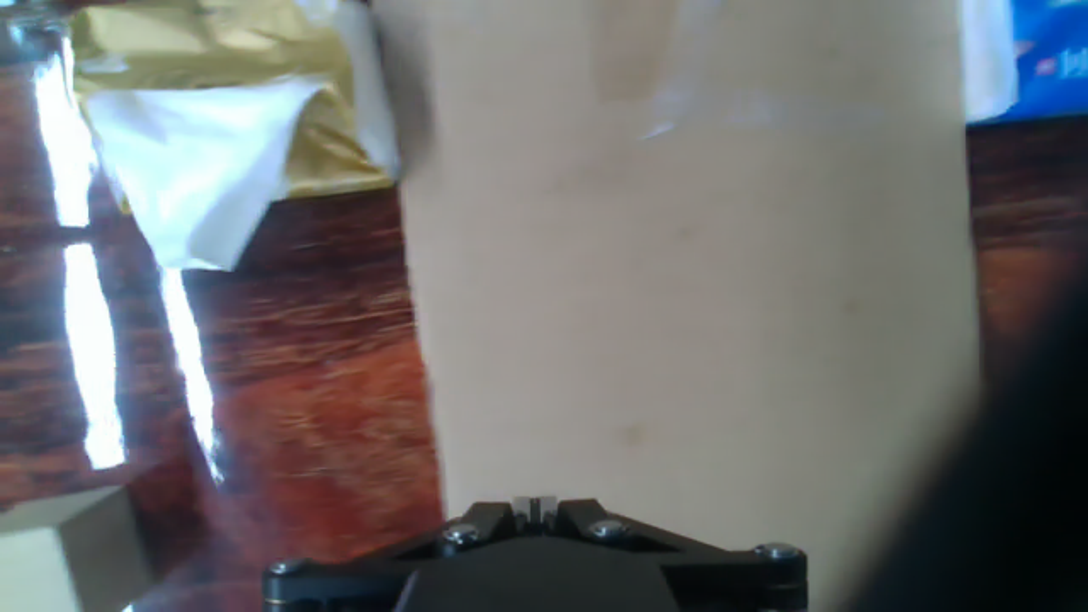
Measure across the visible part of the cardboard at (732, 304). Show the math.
Physical size ≈ 28.8 cm
Edges: (417, 304), (974, 304)
Apparent size = 974 − 417 = 557 px
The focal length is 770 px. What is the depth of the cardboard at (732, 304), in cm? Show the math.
Distance from the camera = focal length × physical size / apparent size = 770 × 28.8 / 557 = 39.8 cm
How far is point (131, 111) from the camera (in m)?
0.34
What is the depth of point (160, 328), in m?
0.40
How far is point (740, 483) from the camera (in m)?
0.40
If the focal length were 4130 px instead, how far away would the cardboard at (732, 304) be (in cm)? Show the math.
Distance from the camera = focal length × physical size / apparent size = 4130 × 28.8 / 557 = 213.5 cm
